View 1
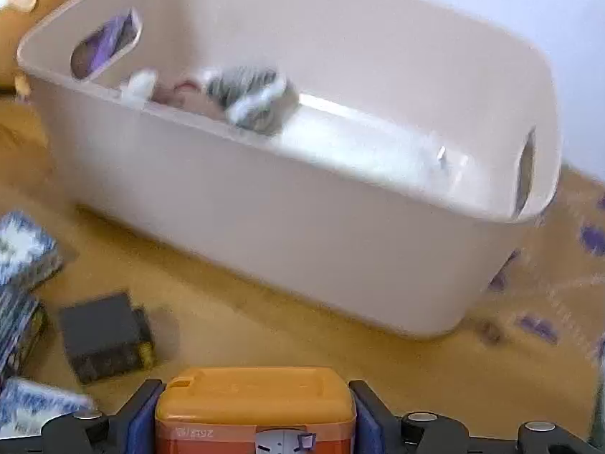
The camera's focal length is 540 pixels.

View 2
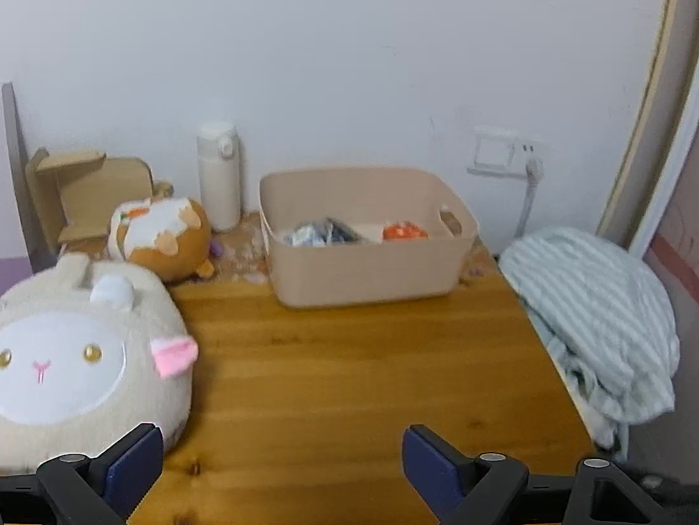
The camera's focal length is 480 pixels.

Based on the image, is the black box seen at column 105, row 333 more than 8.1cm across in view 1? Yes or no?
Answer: no
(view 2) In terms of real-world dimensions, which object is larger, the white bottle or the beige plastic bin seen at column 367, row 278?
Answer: the beige plastic bin
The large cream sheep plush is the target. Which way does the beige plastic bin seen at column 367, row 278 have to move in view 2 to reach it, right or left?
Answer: left
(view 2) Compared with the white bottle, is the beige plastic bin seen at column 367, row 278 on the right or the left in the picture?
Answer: right
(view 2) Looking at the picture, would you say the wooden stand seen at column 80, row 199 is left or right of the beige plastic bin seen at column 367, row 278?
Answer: left
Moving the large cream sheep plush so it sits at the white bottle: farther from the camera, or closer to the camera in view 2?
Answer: farther
